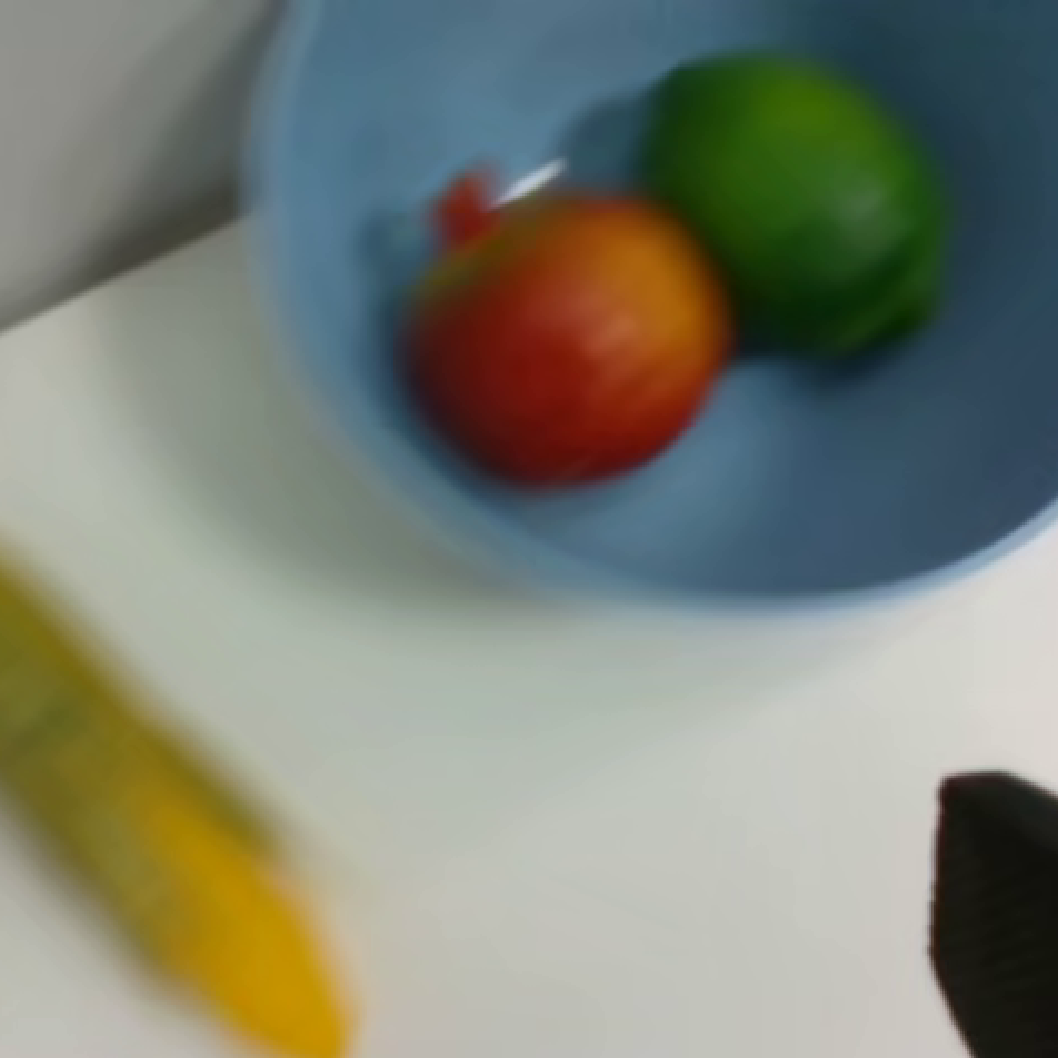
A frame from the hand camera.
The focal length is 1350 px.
For the lime to be centred across the width of the image, it must move to the left.
Sliding the lime over to the bowl at column 879, row 476 would move it in the image in this vertical direction: down.
